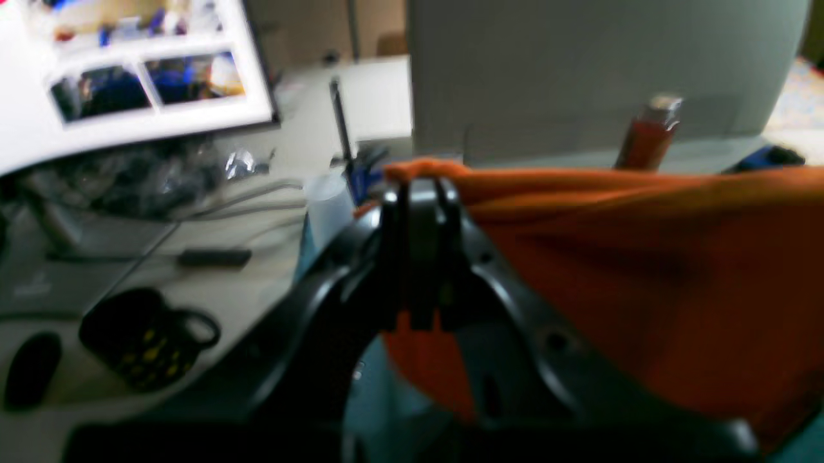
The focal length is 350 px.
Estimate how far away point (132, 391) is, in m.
0.412
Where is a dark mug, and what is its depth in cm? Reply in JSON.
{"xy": [145, 337], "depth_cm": 36.7}
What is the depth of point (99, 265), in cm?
58.1
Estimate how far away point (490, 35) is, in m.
0.551
